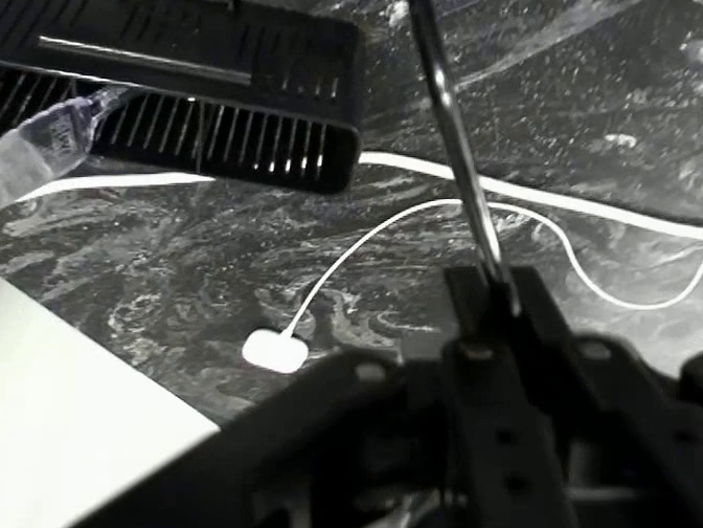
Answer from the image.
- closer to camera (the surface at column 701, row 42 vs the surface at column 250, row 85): The surface at column 250, row 85
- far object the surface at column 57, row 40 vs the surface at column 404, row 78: The surface at column 404, row 78
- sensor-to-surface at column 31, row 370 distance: 1041 mm
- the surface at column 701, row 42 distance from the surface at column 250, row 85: 316 mm
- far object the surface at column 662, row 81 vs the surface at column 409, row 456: The surface at column 662, row 81
